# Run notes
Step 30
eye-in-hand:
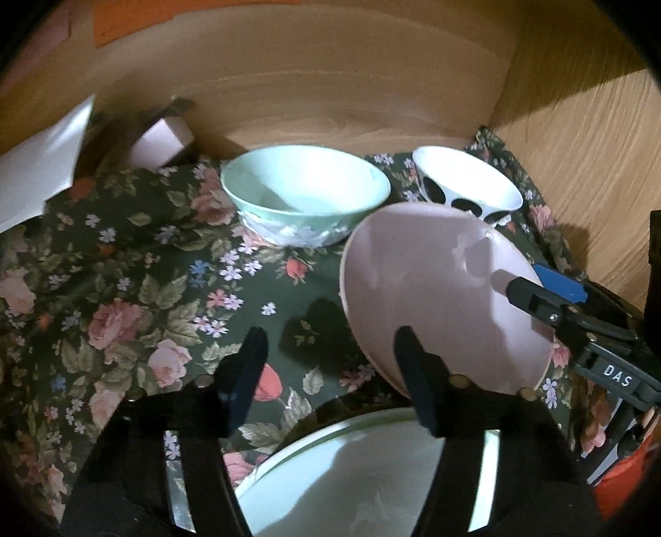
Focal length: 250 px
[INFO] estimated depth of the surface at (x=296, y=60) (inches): 7.5
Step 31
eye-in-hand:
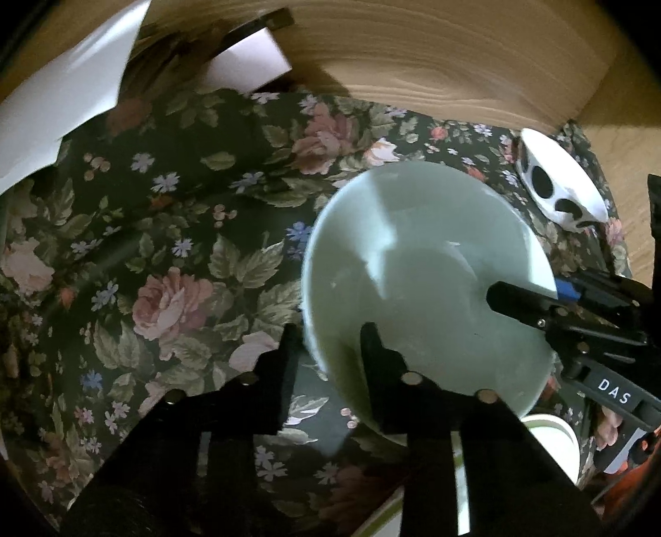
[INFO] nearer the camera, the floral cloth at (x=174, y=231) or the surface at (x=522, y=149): floral cloth at (x=174, y=231)
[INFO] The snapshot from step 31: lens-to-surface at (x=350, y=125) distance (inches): 6.6
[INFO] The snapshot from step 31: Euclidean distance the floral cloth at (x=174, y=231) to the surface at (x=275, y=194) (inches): 3.0
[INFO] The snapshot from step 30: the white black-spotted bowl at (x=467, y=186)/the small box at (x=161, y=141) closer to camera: small box
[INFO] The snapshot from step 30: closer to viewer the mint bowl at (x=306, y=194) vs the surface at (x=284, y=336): surface at (x=284, y=336)
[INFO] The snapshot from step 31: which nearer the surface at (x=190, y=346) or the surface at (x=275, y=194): surface at (x=190, y=346)
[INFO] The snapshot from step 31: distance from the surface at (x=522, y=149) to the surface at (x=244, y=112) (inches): 10.4
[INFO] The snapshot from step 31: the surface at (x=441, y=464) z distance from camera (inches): 1.7
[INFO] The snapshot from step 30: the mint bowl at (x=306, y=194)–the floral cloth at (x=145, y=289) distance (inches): 7.2
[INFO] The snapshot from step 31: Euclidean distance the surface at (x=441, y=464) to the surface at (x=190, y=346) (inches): 5.3
